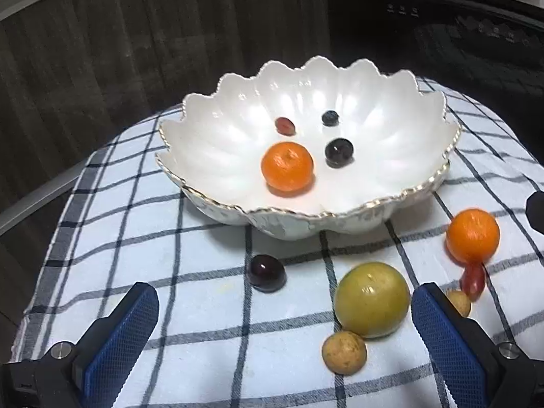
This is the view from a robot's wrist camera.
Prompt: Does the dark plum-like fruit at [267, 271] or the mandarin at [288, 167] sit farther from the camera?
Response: The mandarin.

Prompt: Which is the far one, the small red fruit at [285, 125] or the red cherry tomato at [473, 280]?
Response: The small red fruit.

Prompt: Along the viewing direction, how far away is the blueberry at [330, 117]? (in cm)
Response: ~36.2 cm.

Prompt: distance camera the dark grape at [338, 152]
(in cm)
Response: ~29.7 cm.

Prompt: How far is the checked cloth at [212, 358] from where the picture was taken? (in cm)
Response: ~18.2 cm.

